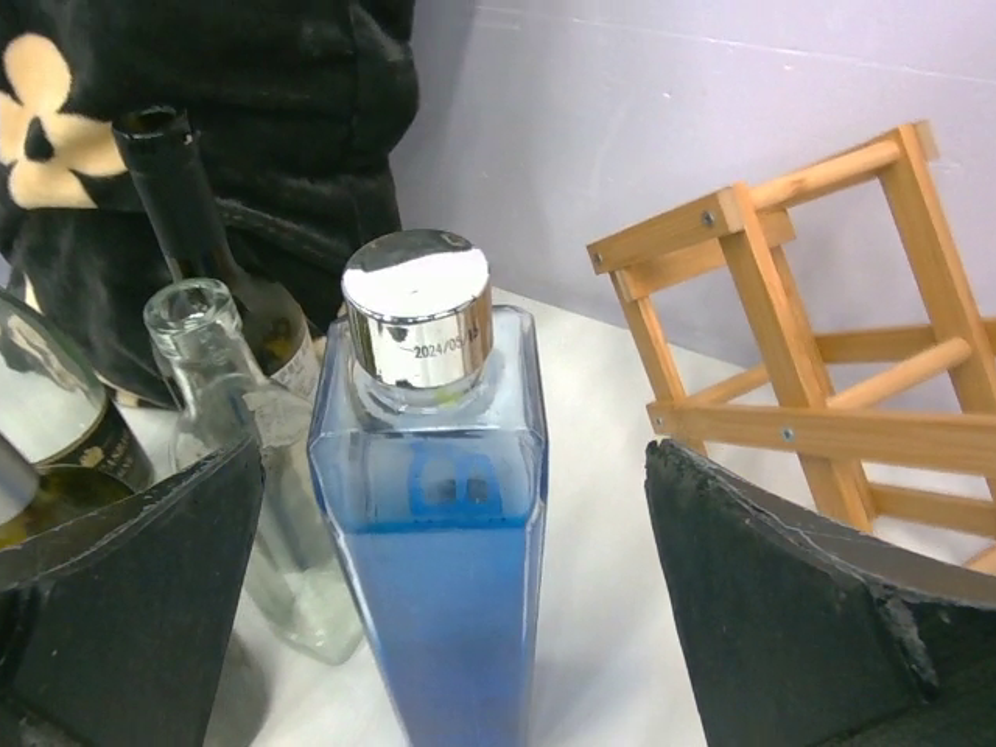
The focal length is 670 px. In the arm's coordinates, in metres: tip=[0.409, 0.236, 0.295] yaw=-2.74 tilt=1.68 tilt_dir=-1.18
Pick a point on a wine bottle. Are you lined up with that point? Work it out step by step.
Wine bottle: pixel (153, 131)
Where the gripper would land if lowered straight down: (460, 563)
Gap right in the image ≈ -0.113 m
Gap up in the image ≈ 0.152 m
Image right, in the arm's axes = (cos(yaw), sin(yaw)) = (cos(-2.74), sin(-2.74)) = (-0.920, -0.391)
Image up, in the arm's axes = (-sin(yaw), cos(yaw)) = (0.391, -0.920)
Move = gap right × image right + gap up × image up = -0.113 × (-0.920, -0.391) + 0.152 × (0.391, -0.920) = (0.163, -0.096) m
Target = tip + move = (0.409, 0.236) + (0.163, -0.096) = (0.572, 0.140) m
Length of the move = √(0.163² + (-0.096)²) = 0.189 m
Lined up (within 0.02 m)? 0.189 ≥ 0.02, so no
